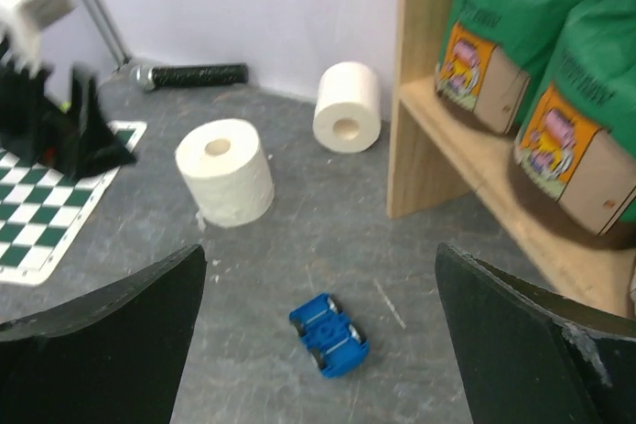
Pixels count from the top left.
Does the bare white roll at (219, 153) fall inside the right half of the frame?
no

If I tell you to grab whichever is farther right in the image, which do you take, the bare white roll or the blue toy car?
the blue toy car

